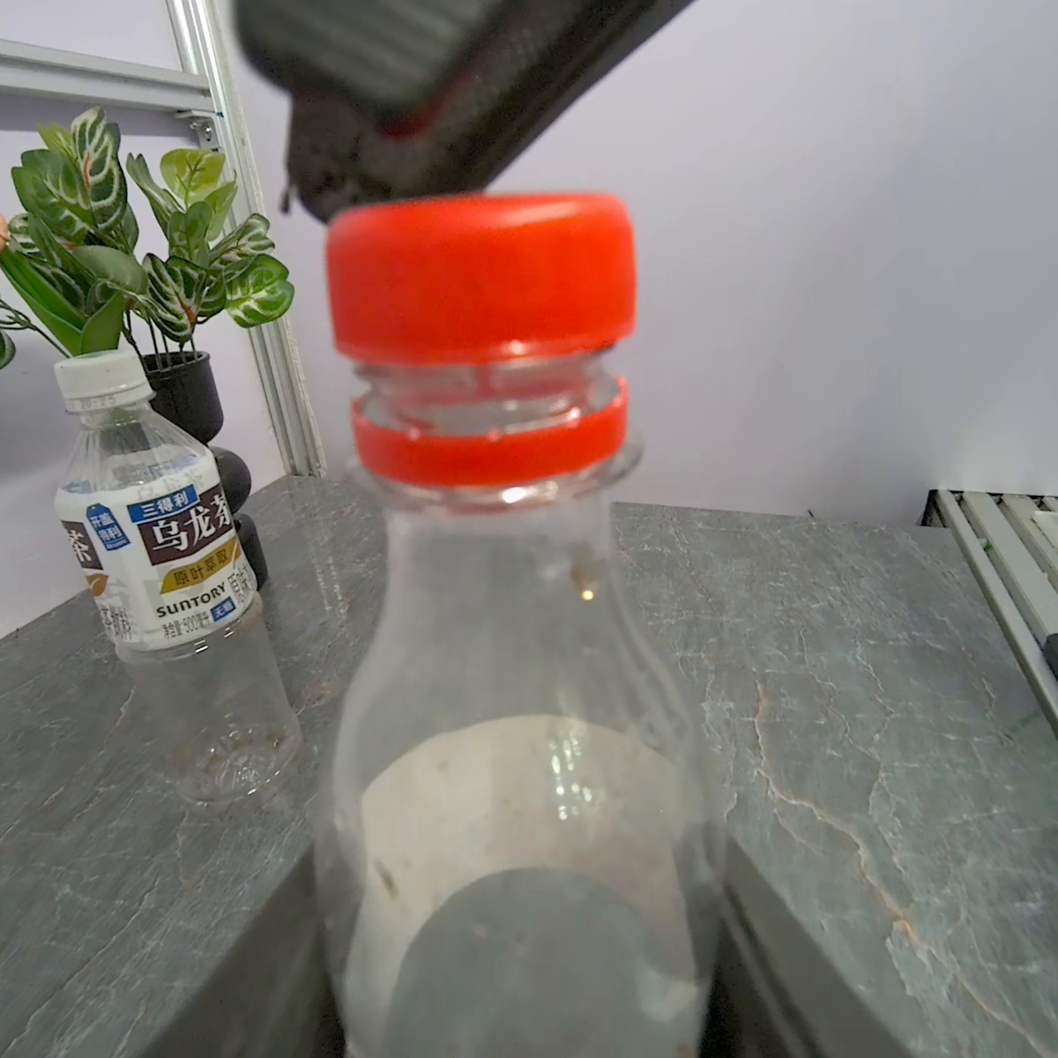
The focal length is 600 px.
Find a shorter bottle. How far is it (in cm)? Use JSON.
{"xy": [141, 501], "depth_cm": 23.8}
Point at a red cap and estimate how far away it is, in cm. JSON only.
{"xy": [470, 277], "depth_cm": 5.8}
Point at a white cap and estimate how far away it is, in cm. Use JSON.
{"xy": [100, 380], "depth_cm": 23.3}
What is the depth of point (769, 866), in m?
0.257
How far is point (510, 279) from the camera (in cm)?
5.8
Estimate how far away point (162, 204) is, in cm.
37.1
